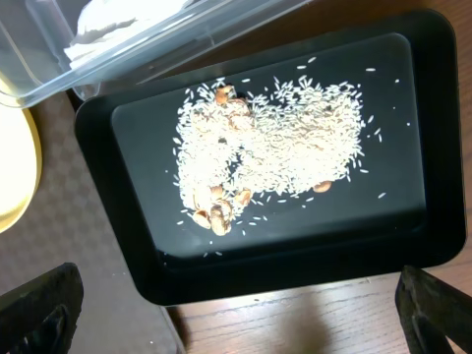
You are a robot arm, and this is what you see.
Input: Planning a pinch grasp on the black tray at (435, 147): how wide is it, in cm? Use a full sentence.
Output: The width of the black tray at (435, 147) is 19.2 cm.
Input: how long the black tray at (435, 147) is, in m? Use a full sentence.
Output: Physically, the black tray at (435, 147) is about 0.275 m in length.
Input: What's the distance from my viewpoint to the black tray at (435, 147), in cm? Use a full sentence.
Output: From the lens, the black tray at (435, 147) is about 24.5 cm away.
